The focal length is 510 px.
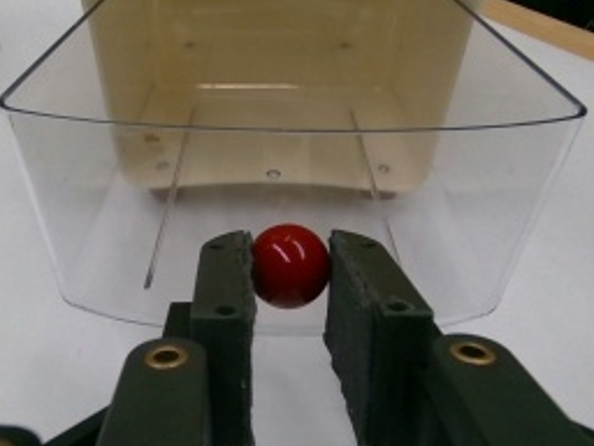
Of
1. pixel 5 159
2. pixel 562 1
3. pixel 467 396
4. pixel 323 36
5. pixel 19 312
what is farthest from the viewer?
pixel 562 1

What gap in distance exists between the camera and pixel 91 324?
0.172m

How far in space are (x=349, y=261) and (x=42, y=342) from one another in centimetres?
12.6

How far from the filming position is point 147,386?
0.061 metres

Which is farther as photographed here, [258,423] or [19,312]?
[19,312]

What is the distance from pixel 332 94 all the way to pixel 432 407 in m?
0.241

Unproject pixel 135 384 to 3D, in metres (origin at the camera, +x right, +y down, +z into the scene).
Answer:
(-0.020, 0.020, 0.062)

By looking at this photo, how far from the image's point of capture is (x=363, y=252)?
9.5 cm

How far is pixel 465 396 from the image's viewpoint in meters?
0.063

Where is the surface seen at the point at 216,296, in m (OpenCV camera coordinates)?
(-0.013, 0.012, 0.078)

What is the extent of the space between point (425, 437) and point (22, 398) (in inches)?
5.13

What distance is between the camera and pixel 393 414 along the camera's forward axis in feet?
0.264

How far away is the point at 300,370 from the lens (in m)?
0.167

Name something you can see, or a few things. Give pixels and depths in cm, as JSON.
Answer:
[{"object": "red knob", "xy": [288, 268], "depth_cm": 10.0}]

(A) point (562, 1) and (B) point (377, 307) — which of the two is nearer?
(B) point (377, 307)

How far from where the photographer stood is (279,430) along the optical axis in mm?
151

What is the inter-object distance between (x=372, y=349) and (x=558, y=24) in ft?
1.519

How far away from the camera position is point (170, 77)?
0.285 metres
